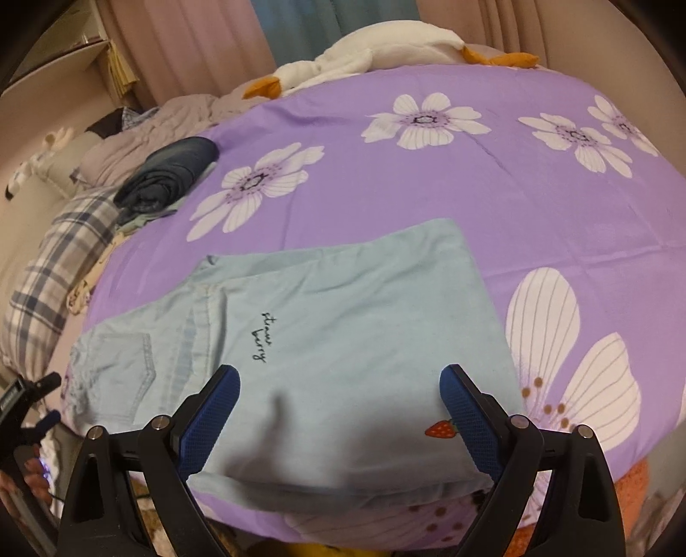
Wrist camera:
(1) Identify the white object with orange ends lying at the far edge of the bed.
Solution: It looks like a plush toy, possibly a goose or duck.
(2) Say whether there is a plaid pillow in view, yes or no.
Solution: Yes, there is.
(3) Guess how far the pants at [343, 334] is from the lens. Report lengths in inches.
Solution: 6.8 inches
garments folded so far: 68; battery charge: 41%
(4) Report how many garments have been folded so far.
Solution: 68 garments
(5) I'd like the distance from the camera to the spot at [452, 355]. Report lengths in inches.
Solution: 5.8 inches
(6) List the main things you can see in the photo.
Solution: Light blue garment, purple floral bedding, rolled dark fabric, plaid pillow, white plush toy, curtains, black gripper
(7) Of the two, the spot at [516, 136] and the spot at [205, 157], which is closest to the camera?
Solution: the spot at [516, 136]
